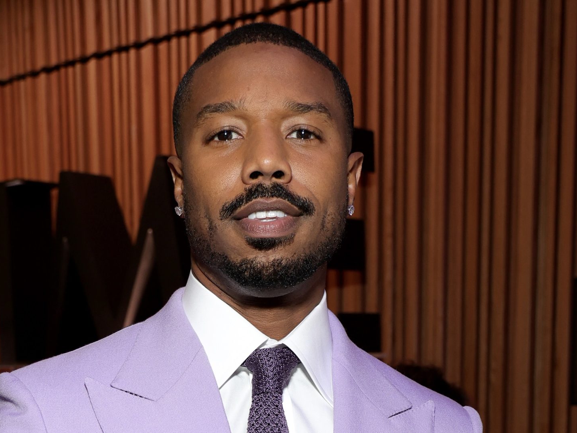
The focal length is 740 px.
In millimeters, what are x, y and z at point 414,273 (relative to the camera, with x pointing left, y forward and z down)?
(-500, 2939, 226)

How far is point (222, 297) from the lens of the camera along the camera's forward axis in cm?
131

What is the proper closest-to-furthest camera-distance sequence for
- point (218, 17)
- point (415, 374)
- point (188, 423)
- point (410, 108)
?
point (188, 423) < point (415, 374) < point (410, 108) < point (218, 17)

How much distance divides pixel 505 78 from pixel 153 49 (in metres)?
1.91

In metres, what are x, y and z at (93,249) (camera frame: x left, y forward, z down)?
(0.88, 3.28, 0.15)

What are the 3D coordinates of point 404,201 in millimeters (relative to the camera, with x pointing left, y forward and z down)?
(-470, 3022, -61)

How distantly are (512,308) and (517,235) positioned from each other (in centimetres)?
27

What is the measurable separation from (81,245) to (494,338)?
1794 mm

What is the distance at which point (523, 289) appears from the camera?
270cm

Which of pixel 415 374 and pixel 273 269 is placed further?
pixel 415 374

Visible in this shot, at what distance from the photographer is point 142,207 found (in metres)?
3.84

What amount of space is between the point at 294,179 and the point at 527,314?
5.72ft

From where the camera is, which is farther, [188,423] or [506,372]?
[506,372]

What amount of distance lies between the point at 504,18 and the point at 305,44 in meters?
1.66

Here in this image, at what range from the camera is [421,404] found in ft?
4.80

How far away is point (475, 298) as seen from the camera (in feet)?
9.22

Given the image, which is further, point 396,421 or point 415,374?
point 415,374

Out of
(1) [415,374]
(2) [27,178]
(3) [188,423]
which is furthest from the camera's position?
(2) [27,178]

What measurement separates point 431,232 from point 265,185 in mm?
1806

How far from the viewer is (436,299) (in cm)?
289

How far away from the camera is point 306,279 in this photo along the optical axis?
1247 mm

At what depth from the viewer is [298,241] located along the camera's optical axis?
1.23m

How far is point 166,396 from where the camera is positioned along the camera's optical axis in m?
1.23
